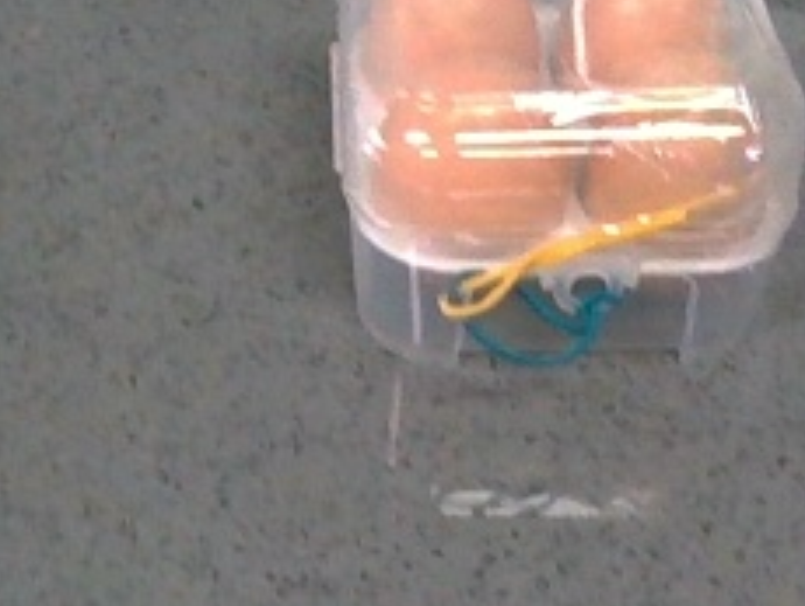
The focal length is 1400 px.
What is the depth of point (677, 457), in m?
0.31
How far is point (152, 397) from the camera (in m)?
0.30
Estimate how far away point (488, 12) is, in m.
0.31
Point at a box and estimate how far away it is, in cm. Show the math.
Location: (572, 120)
Edges: (334, 131), (803, 131)
Apparent size = 803 − 334 = 469 px
Real size ≈ 9.8 cm
Distance = focal length × real size / apparent size = 1400 × 9.8 / 469 = 29.3 cm
